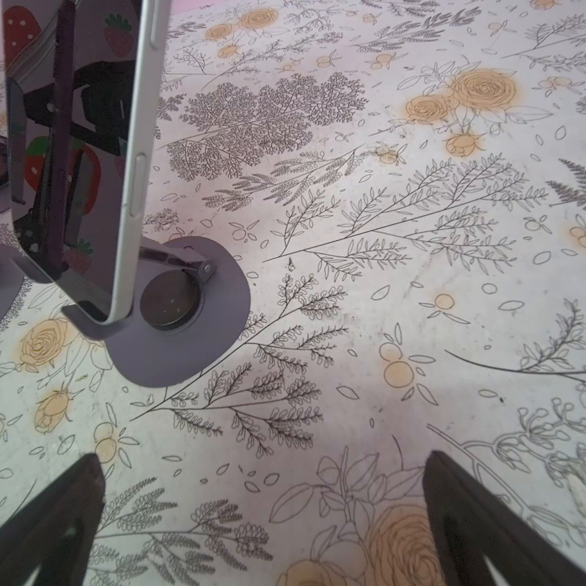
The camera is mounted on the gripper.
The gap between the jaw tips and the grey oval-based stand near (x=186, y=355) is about 85 millimetres.
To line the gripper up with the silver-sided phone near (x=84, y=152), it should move 52 millimetres left and 76 millimetres up.
